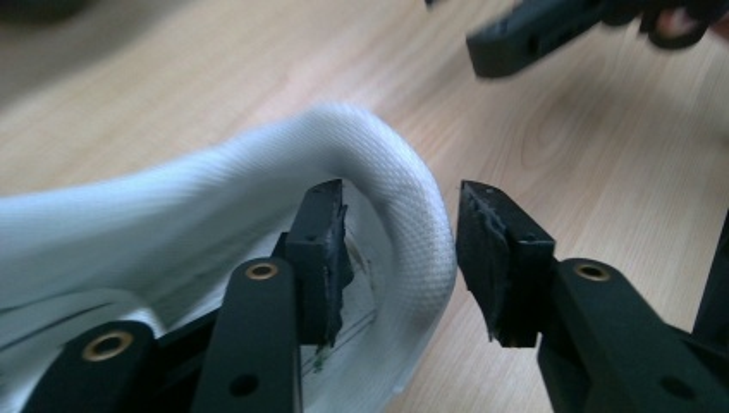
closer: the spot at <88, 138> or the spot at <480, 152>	The spot at <88, 138>.
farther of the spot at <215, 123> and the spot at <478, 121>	The spot at <478, 121>.
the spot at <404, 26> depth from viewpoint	0.226 m.
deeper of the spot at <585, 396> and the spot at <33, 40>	The spot at <33, 40>.
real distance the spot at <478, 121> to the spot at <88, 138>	0.194 m.
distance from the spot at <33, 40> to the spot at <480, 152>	0.222 m.
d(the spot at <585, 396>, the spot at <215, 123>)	0.171 m.
